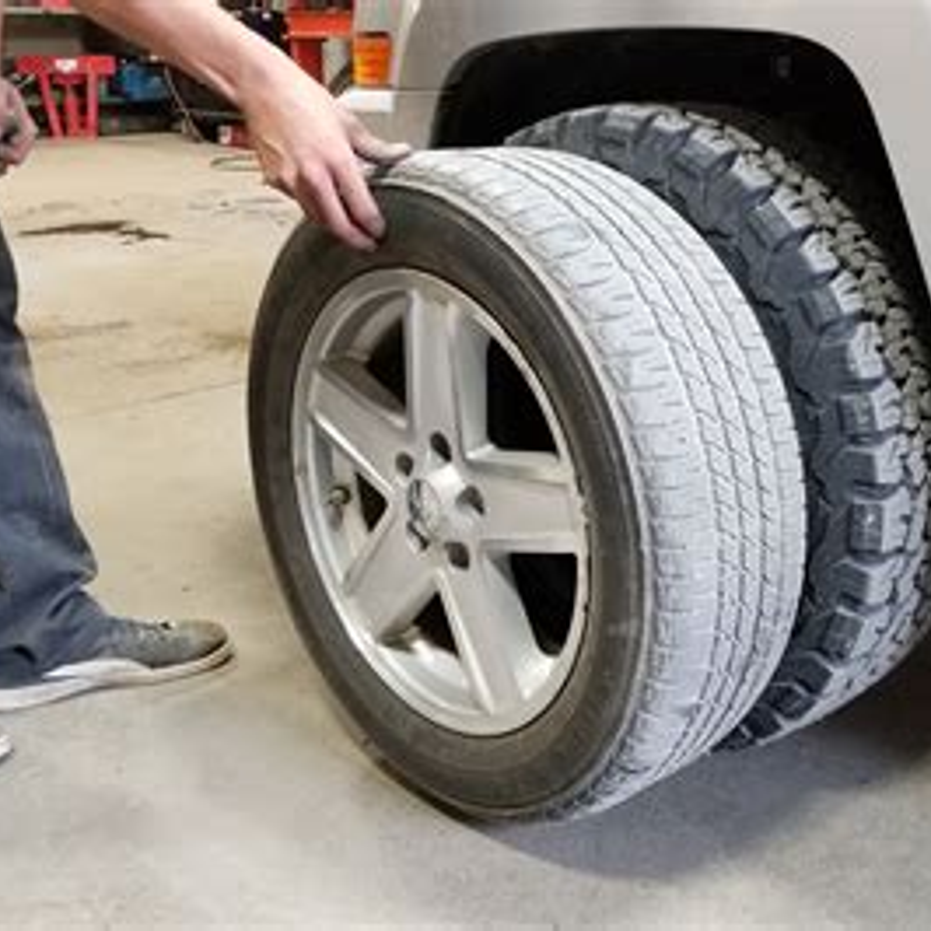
[INFO] length estimate for the wheel rim lip: 0.5 m.
[INFO] depth of the wheel rim lip: 2.5 m.
[INFO] lens-to-tire at (600,446) distance: 2.1 m.
